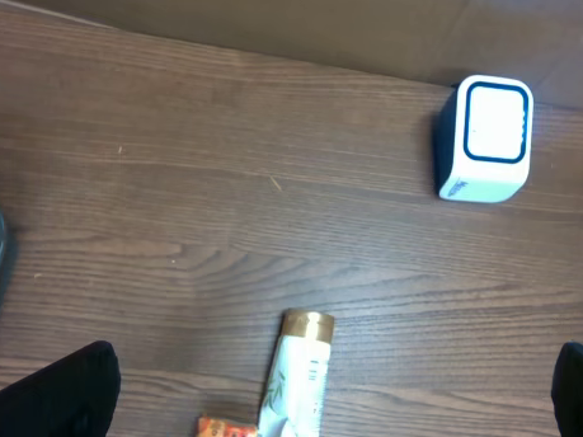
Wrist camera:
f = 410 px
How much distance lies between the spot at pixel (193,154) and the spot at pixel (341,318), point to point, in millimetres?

243

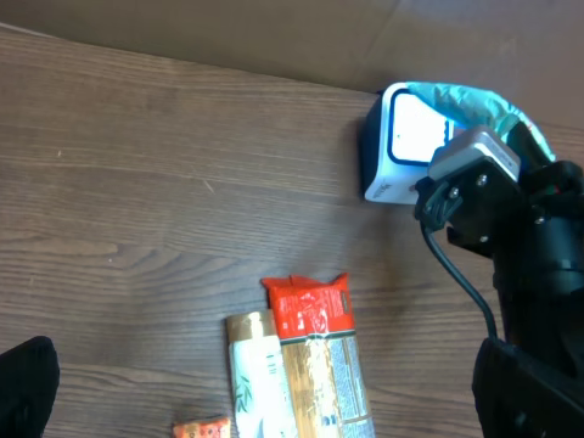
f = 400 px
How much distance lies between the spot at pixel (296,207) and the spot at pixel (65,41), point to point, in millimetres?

361

